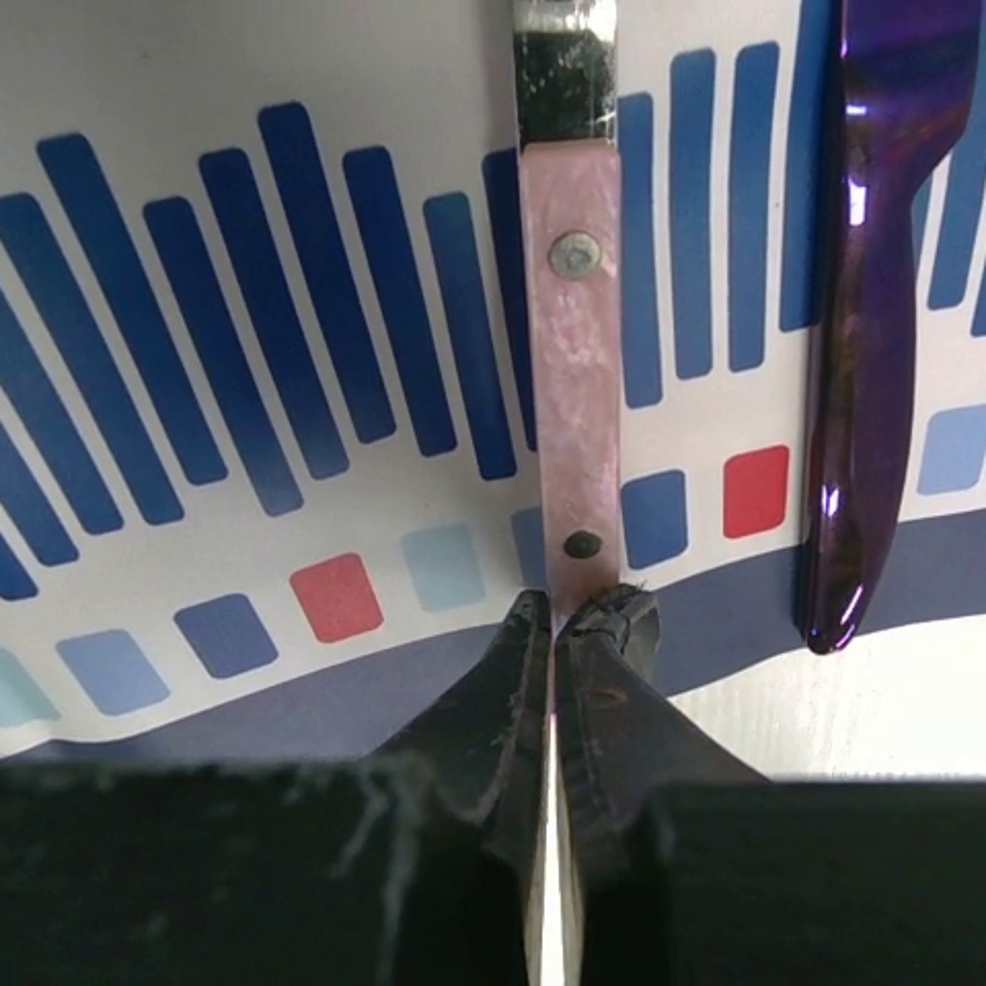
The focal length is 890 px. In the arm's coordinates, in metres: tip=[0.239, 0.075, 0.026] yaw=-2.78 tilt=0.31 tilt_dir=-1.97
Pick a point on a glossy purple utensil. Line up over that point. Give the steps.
Glossy purple utensil: pixel (906, 66)
Going straight down, the gripper lands at: (541, 568)
Error right in the picture ≈ 0.048 m
Error up in the picture ≈ 0.080 m
Picture right, in the arm's axes = (cos(yaw), sin(yaw)) = (cos(-2.78), sin(-2.78)) = (-0.935, -0.354)
Picture up, in the arm's axes = (-sin(yaw), cos(yaw)) = (0.354, -0.935)
Move = error right · picture right + error up · picture up = 0.048 · (-0.935, -0.354) + 0.080 · (0.354, -0.935) = (-0.017, -0.092) m
New position = tip + move = (0.239, 0.075) + (-0.017, -0.092) = (0.222, -0.017) m
Length of the move = √((-0.017)² + (-0.092)²) = 0.094 m
Already lined up (within 0.02 m)? 0.094 ≥ 0.02, so no
